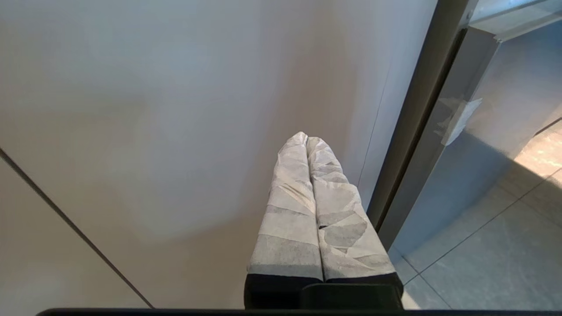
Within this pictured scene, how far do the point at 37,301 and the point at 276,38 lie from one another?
0.44 m

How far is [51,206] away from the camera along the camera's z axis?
0.29 metres

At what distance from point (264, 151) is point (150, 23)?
21.9 cm

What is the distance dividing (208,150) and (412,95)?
0.42m

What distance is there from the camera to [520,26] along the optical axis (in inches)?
16.85

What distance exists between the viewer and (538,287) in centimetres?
95.4

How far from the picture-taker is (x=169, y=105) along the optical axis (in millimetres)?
289

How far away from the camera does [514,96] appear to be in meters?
0.57

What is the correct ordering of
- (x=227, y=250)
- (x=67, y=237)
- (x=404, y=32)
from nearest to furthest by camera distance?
(x=67, y=237), (x=404, y=32), (x=227, y=250)

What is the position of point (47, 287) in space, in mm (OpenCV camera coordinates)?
(-295, 161, 357)

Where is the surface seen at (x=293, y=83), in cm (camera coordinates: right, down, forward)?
(1.5, -9.7, 35.9)

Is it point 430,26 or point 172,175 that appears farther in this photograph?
point 430,26

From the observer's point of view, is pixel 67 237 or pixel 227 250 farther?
pixel 227 250

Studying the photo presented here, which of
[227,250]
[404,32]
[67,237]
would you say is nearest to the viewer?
[67,237]

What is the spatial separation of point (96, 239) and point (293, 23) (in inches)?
13.66

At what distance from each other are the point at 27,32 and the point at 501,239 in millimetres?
1393

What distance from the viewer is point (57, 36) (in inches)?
8.24

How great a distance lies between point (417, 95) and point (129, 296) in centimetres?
62.4

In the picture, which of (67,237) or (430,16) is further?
(430,16)

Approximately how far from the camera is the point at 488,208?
1172mm

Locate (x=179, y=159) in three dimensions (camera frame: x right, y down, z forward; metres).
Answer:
(-0.121, -0.001, 0.339)

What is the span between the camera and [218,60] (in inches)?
11.30

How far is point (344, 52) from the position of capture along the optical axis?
372 mm
